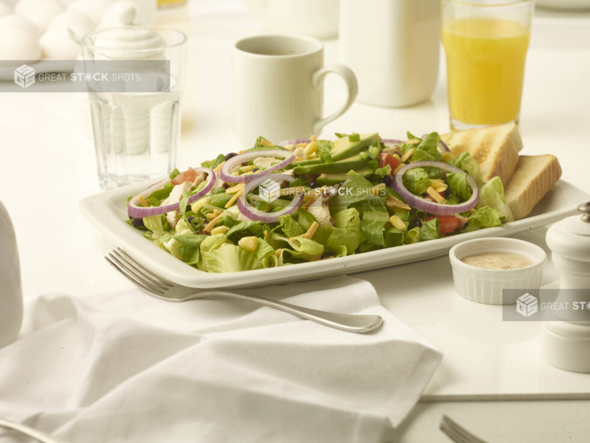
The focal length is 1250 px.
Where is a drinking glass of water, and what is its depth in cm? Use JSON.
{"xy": [135, 100], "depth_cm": 99.7}
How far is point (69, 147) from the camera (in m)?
1.085
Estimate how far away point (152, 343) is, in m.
0.724
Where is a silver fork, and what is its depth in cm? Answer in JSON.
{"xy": [192, 293], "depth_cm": 80.6}
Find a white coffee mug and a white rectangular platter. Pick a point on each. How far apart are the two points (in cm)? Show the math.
White coffee mug: at (283, 87), depth ~ 104.2 cm
White rectangular platter: at (192, 277), depth ~ 78.3 cm
Difference across the image ~ 14.8 cm
Depth difference = 104.2 - 78.3 = 25.9 cm
Distance = sqrt(difference across the image**2 + depth difference**2) = sqrt(14.8**2 + 25.9**2) = 29.8 cm
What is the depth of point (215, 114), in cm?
118.5
